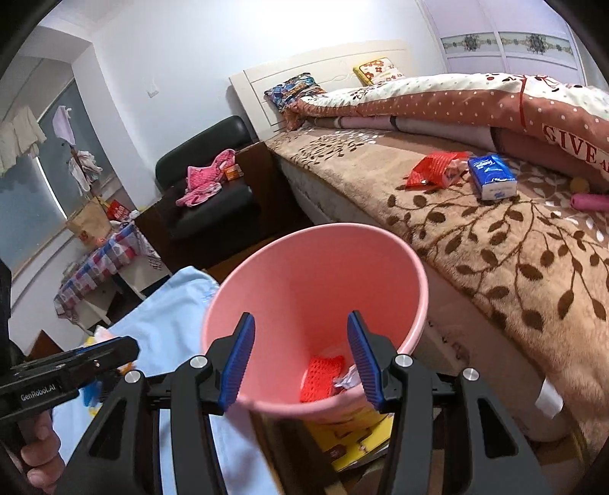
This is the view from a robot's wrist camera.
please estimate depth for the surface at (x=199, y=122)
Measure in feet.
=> about 5.0 feet
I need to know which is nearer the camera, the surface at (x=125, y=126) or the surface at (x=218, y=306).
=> the surface at (x=218, y=306)
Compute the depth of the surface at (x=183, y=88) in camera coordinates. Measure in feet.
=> about 4.4 feet
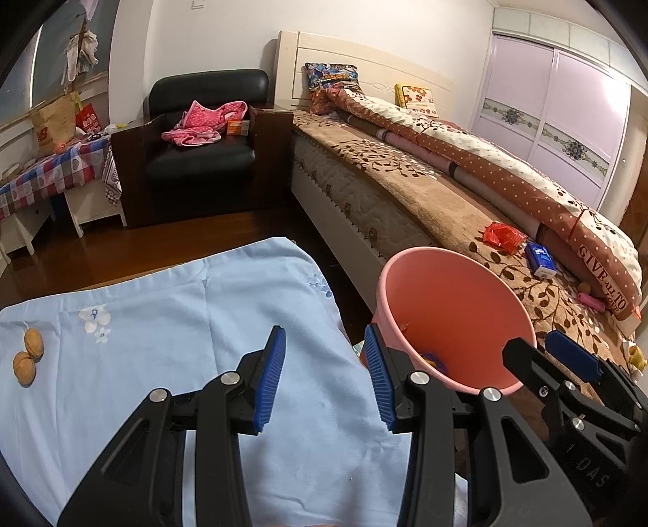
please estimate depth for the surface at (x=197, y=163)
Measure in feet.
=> about 3.2 feet
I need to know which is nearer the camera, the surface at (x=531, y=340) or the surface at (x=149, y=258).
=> the surface at (x=531, y=340)
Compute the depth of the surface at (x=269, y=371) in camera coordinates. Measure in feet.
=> about 0.3 feet
